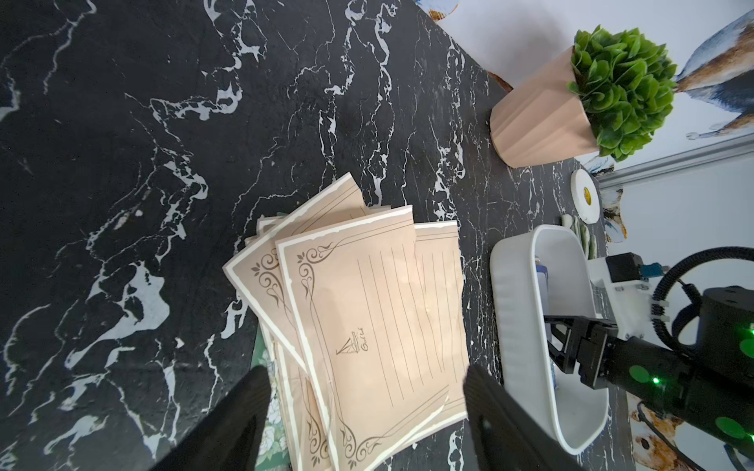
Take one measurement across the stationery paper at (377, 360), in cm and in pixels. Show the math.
Physical size ≈ 18.8 cm
Endpoints: (342, 223), (401, 448)
Size in pixels = sqrt((401 - 342)^2 + (448 - 223)^2) = 233 px
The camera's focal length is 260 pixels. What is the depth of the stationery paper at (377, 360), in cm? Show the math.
Depth = focal length * physical size / size in pixels = 260 * 18.8 / 233 = 21.0 cm
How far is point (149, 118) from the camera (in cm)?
17.6
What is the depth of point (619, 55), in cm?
28.3
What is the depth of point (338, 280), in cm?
20.8
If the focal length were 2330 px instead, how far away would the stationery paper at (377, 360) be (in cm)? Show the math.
Depth = focal length * physical size / size in pixels = 2330 * 18.8 / 233 = 188.0 cm
